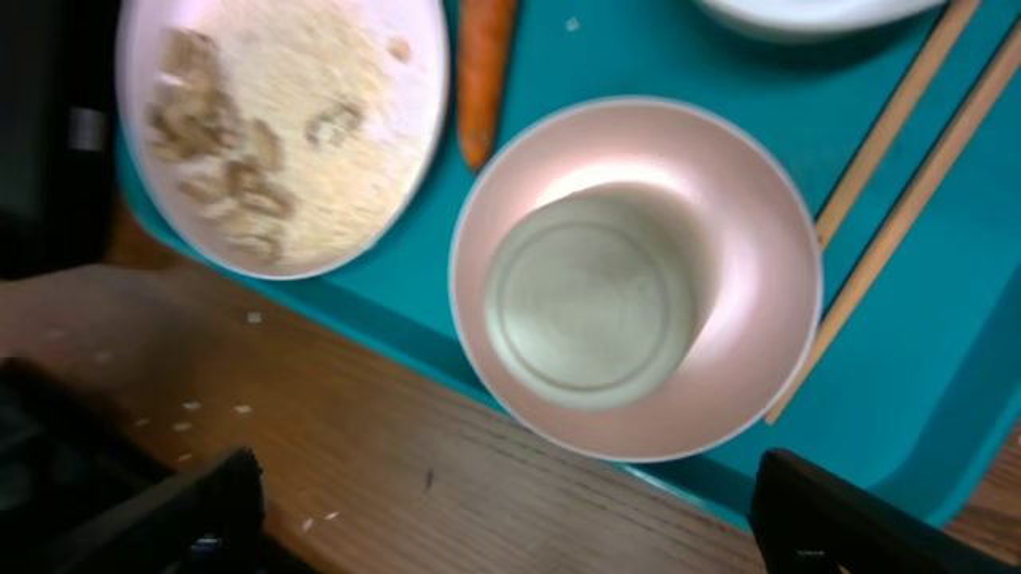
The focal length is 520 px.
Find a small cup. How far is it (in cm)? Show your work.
Location: (594, 286)
Opposite edges: (595, 188), (595, 408)
Apparent size = 408 − 188 = 220 px
Actual size ≈ 5.8 cm
Distance from the camera = focal length × actual size ÷ apparent size = 520 × 5.8 ÷ 220 = 13.7 cm
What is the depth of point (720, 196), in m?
0.168
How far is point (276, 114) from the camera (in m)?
0.248
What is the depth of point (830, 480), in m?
0.077
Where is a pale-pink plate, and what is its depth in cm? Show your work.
Location: (654, 142)
Opposite edges: (450, 279), (820, 279)
Apparent size = 820 − 450 = 370 px
Actual size ≈ 11.9 cm
Distance from the camera = focal length × actual size ÷ apparent size = 520 × 11.9 ÷ 370 = 16.7 cm
